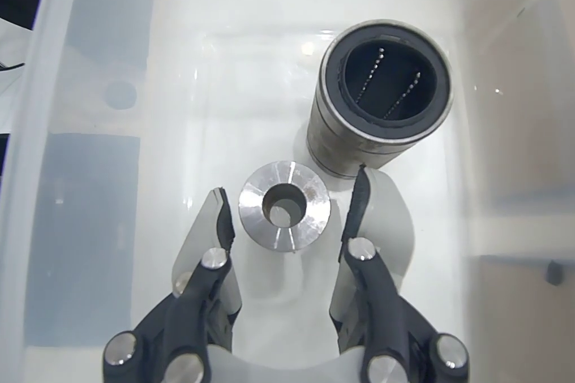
If something is placed just left of the metal bushing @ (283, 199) in the picture, is it on the side of the metal bushing that faces the dark cylindrical bearing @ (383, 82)? Answer in JSON. -> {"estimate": "no"}
If the image were flipped so that left becomes right, which side of the metal bushing would the dark cylindrical bearing be on, right or left? Answer in JSON. -> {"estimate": "left"}
